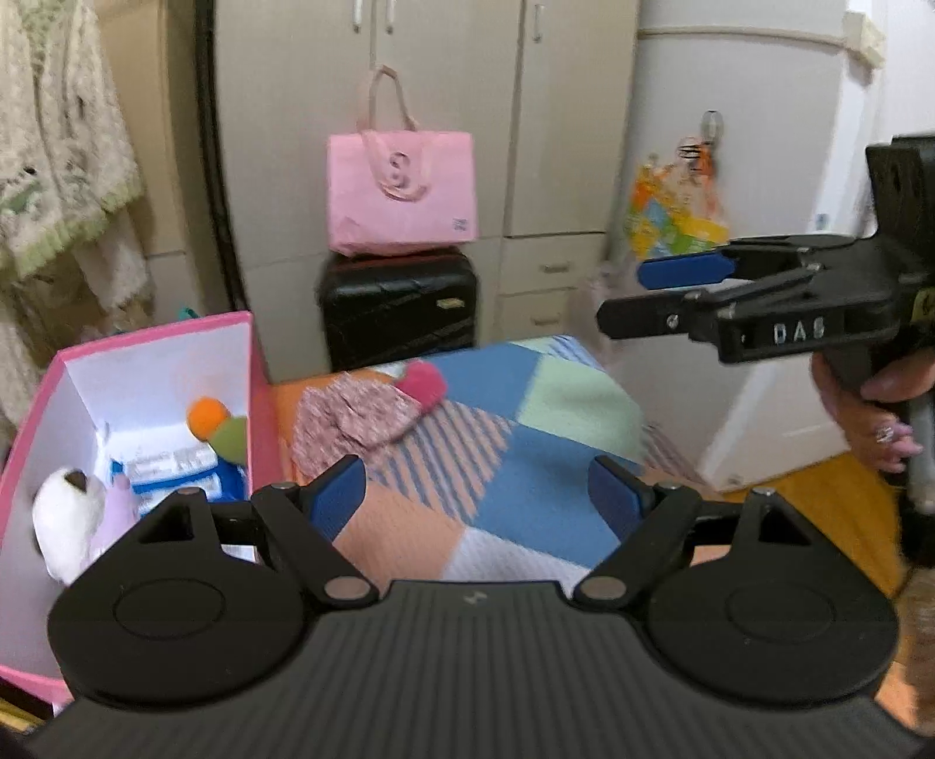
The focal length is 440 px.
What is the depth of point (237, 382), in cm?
35.2
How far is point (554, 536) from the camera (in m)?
0.306
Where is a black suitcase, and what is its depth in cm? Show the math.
Pixel: (407, 306)
Edges: (323, 315), (477, 286)
Apparent size = √((477 - 323)² + (315 - 286)²) = 157 px
Physical size ≈ 34.0 cm
Distance from the camera = focal length · physical size / apparent size = 440 · 34.0 / 157 = 95.3 cm
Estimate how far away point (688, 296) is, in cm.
15.8
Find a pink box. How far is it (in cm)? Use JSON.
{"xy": [121, 393], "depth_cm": 30.7}
